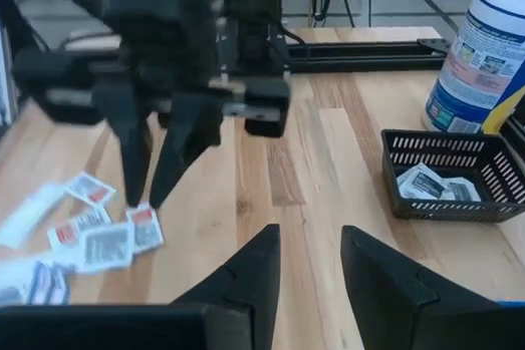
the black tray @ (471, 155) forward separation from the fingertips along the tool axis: 12.3 inches.
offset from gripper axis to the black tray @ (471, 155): Right by 9.4 inches and down by 2.5 inches.
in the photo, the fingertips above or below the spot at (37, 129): Below.
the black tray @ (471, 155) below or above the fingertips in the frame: Above.
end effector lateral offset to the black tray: Right by 9.4 inches.
